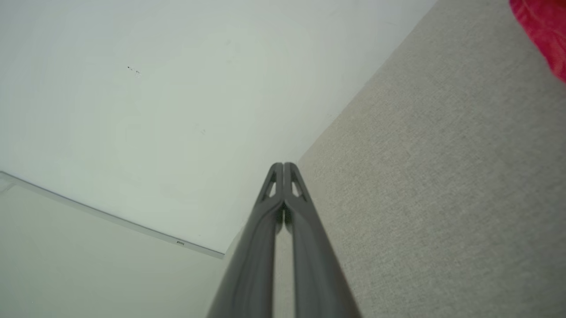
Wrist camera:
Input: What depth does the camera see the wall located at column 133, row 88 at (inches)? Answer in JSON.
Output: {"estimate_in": 25}
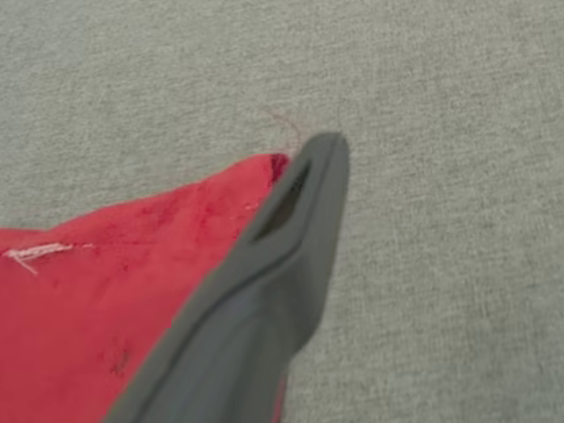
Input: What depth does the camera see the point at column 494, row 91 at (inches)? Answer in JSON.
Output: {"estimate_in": 8}
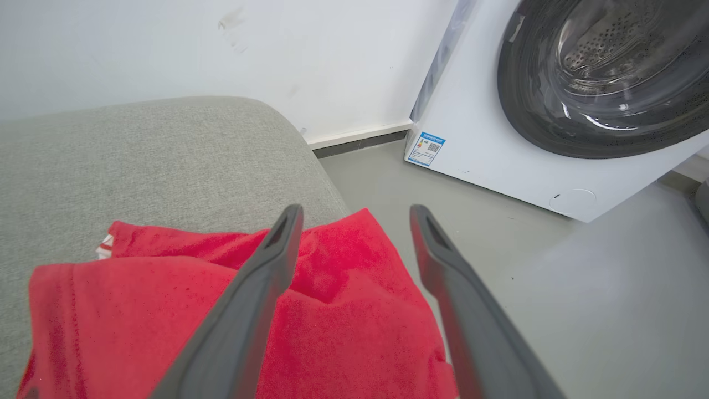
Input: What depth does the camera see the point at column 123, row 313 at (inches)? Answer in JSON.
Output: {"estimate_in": 5}
